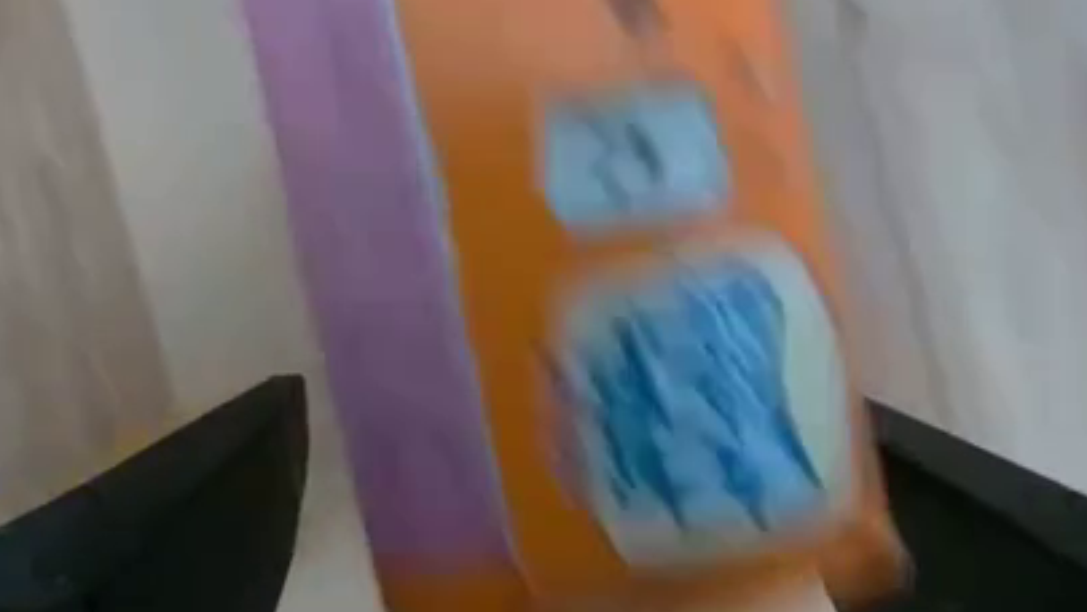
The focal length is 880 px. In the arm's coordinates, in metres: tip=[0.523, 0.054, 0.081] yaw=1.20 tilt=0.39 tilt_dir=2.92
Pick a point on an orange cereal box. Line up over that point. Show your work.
Orange cereal box: at (564, 208)
Spot straight below the gripper: (547, 416)
Error right in the image ≈ 0.000 m
Error up in the image ≈ 0.022 m
Image right, in the arm's axes = (cos(yaw), sin(yaw)) = (cos(1.20), sin(1.20)) = (0.362, 0.932)
Image up, in the arm's axes = (-sin(yaw), cos(yaw)) = (-0.932, 0.362)
Move = error right × image right + error up × image up = 0.000 × (0.362, 0.932) + 0.022 × (-0.932, 0.362) = (-0.021, 0.008) m
Goal = tip + move = (0.523, 0.054) + (-0.021, 0.008) = (0.502, 0.062) m
Distance to move = √((-0.021)² + 0.008²) = 0.022 m
Lined up already (within 0.02 m)? 0.022 ≥ 0.02, so no
